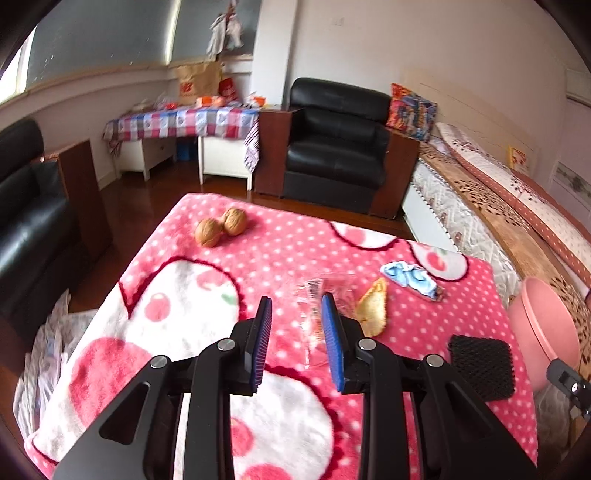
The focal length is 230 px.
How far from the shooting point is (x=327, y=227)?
0.309 metres

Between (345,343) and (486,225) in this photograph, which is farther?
(486,225)

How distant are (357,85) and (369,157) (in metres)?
0.808

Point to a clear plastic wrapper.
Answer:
[314,295]

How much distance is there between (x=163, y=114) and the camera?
3.643 ft

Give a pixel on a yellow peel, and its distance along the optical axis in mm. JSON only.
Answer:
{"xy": [374, 308], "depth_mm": 219}

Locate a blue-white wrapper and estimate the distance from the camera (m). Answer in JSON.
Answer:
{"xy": [410, 275], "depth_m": 0.240}

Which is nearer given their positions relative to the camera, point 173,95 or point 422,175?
point 422,175

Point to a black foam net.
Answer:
[480,366]

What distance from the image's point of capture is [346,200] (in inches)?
51.65

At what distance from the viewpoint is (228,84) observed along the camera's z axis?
151.0cm

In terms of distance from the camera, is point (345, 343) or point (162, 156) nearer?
point (345, 343)

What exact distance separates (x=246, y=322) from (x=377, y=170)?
125.6cm

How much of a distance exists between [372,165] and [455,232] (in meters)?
0.620

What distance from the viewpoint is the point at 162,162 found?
169.9 cm

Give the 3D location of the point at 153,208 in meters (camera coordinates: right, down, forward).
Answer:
(-0.868, -0.209, 1.170)

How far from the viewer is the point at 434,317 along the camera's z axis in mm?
220

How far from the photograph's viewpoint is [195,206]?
0.304 metres

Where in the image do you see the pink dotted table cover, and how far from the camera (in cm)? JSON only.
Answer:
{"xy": [222, 295], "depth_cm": 21.2}

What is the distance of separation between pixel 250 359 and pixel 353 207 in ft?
4.393

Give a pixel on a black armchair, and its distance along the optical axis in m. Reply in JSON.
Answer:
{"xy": [336, 148], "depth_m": 1.228}

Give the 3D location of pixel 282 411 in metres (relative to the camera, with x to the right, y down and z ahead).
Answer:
(-0.010, 0.125, 0.135)

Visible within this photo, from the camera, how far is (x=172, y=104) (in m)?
1.302
